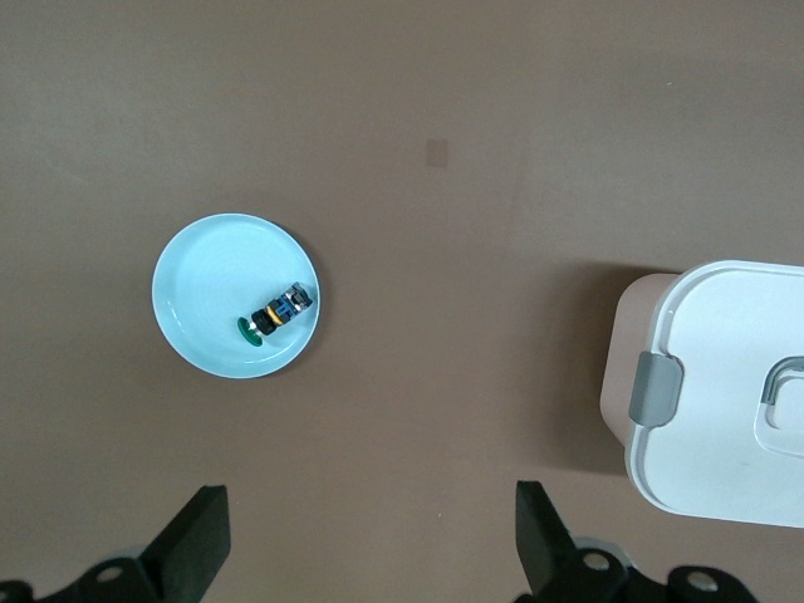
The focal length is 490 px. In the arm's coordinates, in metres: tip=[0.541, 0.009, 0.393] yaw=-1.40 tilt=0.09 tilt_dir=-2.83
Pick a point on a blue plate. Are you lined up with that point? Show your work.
Blue plate: pixel (230, 263)
Spot straight below the gripper: (392, 300)
Gap right in the image ≈ -0.182 m
Gap up in the image ≈ 0.047 m
Image right, in the arm's axes = (cos(yaw), sin(yaw)) = (cos(-1.40), sin(-1.40)) = (0.170, -0.985)
Image up, in the arm's axes = (-sin(yaw), cos(yaw)) = (0.985, 0.170)
Move = gap right × image right + gap up × image up = -0.182 × (0.170, -0.985) + 0.047 × (0.985, 0.170) = (0.015, 0.187) m
New position = tip + move = (0.541, 0.009) + (0.015, 0.187) = (0.556, 0.196) m
Distance to move = √(0.015² + 0.187²) = 0.188 m
Lined up (within 0.02 m)? 0.188 ≥ 0.02, so no
